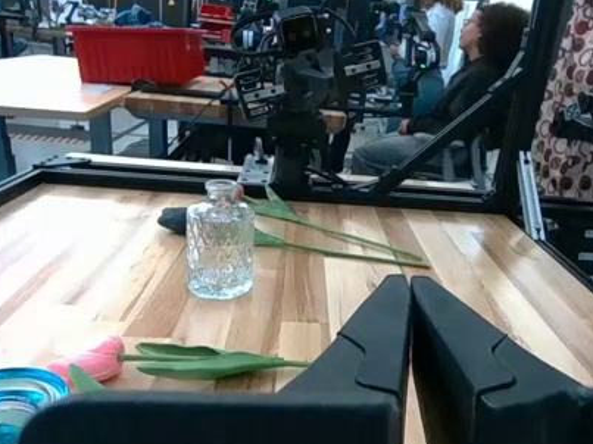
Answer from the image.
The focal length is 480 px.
what depth is pixel (x=554, y=37) at
(Unit: cm) A rough figure will do.

About 69 centimeters from the camera.

What's the depth of pixel (x=217, y=66) in this frame, in cm? A rough figure will do.

Roughly 293 centimeters.

I'd like the distance from the camera to pixel (x=448, y=347). (Unit: cm) A rough figure will do.

Around 7 centimeters.

Which of these is closer to the viewer: pixel (x=158, y=347) or pixel (x=221, y=260)?

Pixel (x=158, y=347), it seems.

Determine whether pixel (x=511, y=112) or pixel (x=136, y=387) is closer to the camera.

Looks like pixel (x=136, y=387).

